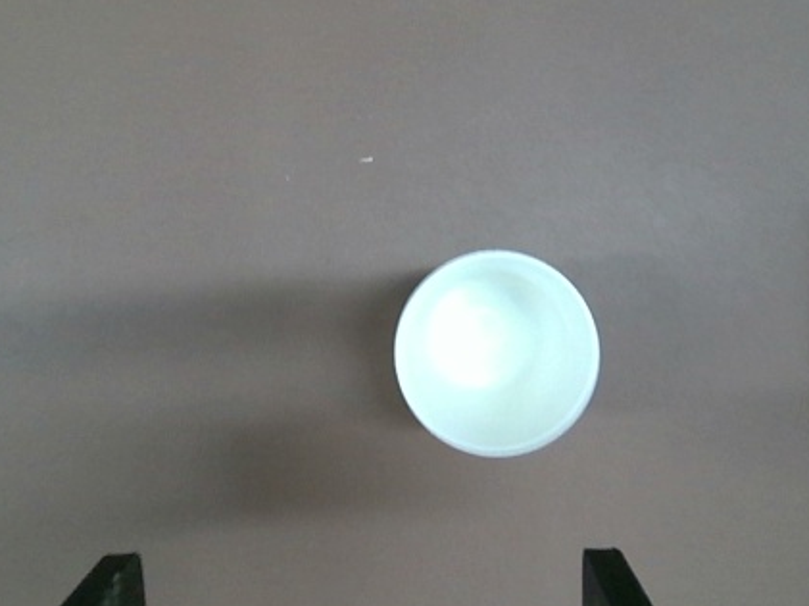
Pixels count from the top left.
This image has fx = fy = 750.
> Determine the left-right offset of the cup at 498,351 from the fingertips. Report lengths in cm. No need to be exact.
5 centimeters right
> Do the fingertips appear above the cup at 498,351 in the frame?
no
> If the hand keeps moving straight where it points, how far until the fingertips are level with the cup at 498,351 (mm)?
184 millimeters
